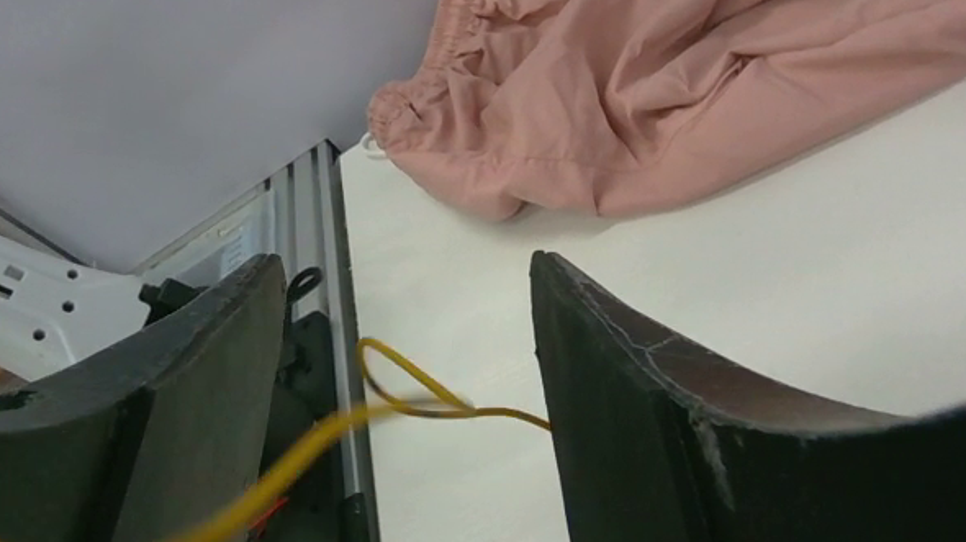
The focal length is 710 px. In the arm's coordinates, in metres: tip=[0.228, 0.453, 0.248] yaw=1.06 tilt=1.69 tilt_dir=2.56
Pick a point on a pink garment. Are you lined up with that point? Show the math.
Pink garment: at (763, 13)
Going straight down, the gripper lands: below the picture
Offset right in the picture ≈ 0.129 m
Offset up in the picture ≈ 0.297 m
Picture right, in the arm's axes = (cos(yaw), sin(yaw)) = (cos(1.06), sin(1.06)) = (0.489, 0.872)
Picture up, in the arm's axes = (-sin(yaw), cos(yaw)) = (-0.872, 0.489)
Move = offset right × picture right + offset up × picture up = 0.129 × (0.489, 0.872) + 0.297 × (-0.872, 0.489) = (-0.196, 0.258) m
New position = tip + move = (0.228, 0.453) + (-0.196, 0.258) = (0.032, 0.711) m
Length of the move = √((-0.196)² + 0.258²) = 0.324 m
Lined up (within 0.02 m)? 0.324 ≥ 0.02, so no
